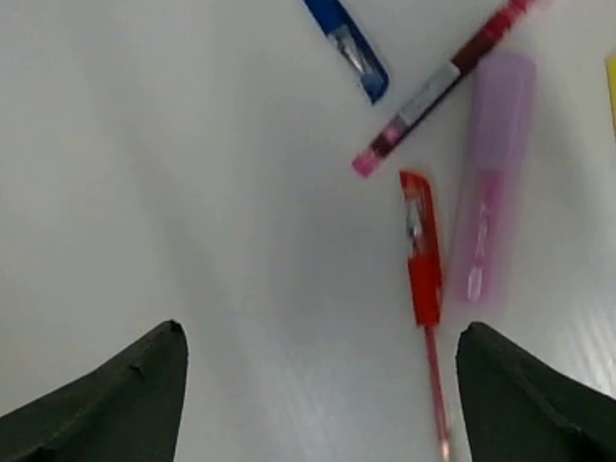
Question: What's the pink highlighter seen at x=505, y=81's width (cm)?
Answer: 2.0 centimetres

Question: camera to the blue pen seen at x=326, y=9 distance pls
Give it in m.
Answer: 0.276 metres

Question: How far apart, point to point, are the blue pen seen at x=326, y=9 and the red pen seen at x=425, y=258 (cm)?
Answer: 11.4 centimetres

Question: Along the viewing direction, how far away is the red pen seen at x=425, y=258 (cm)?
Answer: 26.8 centimetres

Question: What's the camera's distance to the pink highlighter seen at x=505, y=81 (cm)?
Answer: 24.9 centimetres

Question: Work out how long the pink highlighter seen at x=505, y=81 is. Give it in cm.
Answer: 10.0 centimetres

